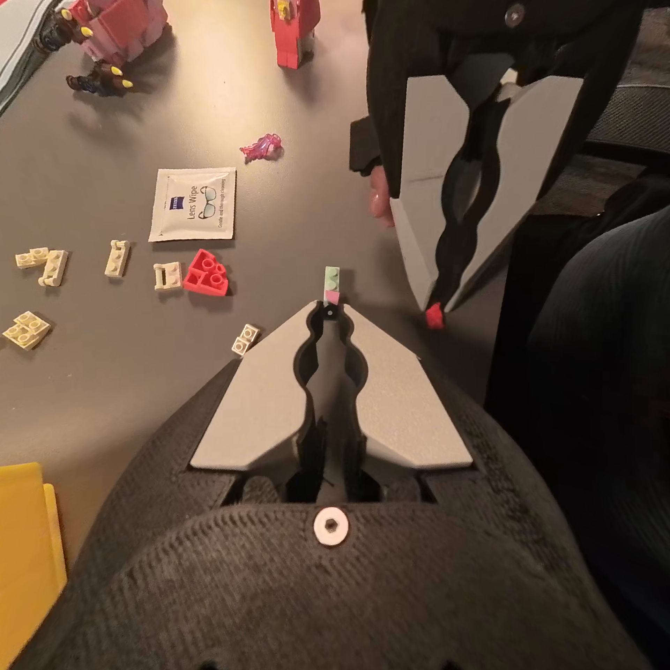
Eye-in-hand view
How far into the scene is the thin mint-green studded plastic plate at x=332, y=278, counting from the camera? -> The z-distance from the camera to the thin mint-green studded plastic plate at x=332, y=278 is 15.5 cm.
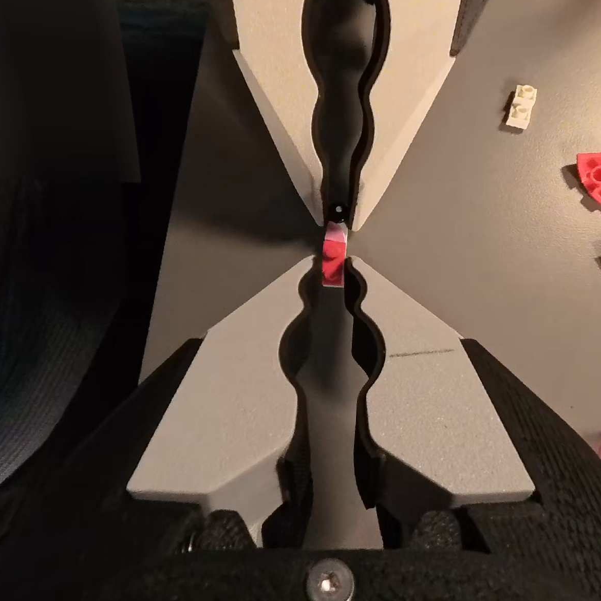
How far into the scene is the small red brick at x=333, y=263, counting from the camera? -> The z-distance from the camera to the small red brick at x=333, y=263 is 14.9 cm.
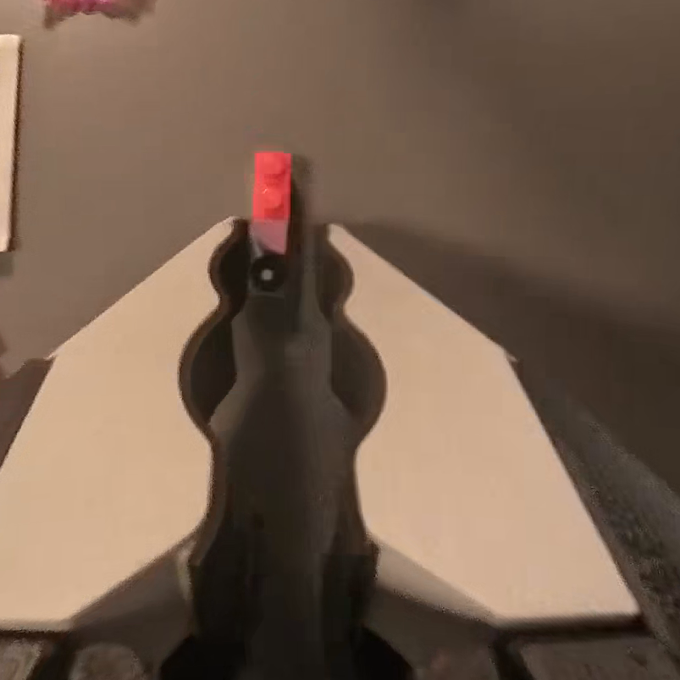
How far into the scene is the small red brick at x=273, y=185, counting from the camera? -> The z-distance from the camera to the small red brick at x=273, y=185 is 14.9 cm.
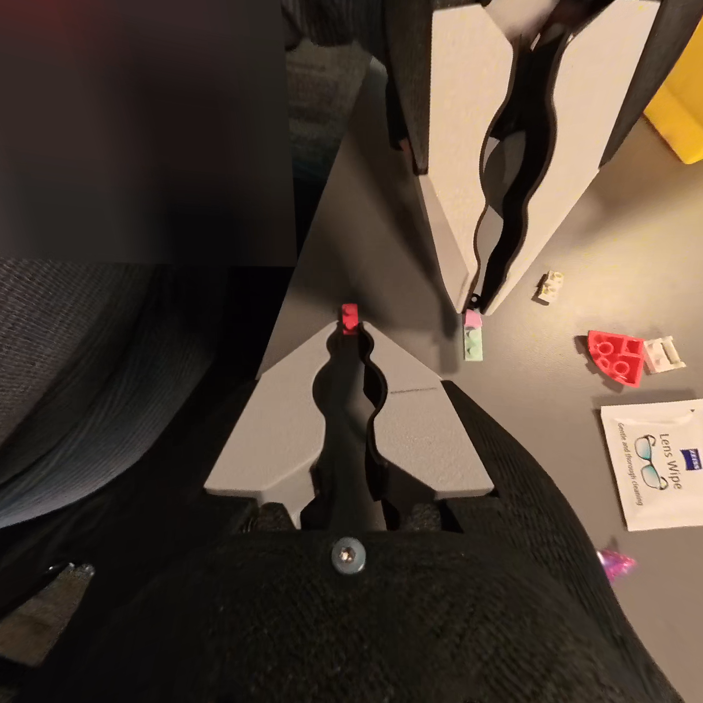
How far into the scene is the small red studded plastic brick at x=349, y=319, counting from the camera? -> The z-distance from the camera to the small red studded plastic brick at x=349, y=319 is 15.0 cm.
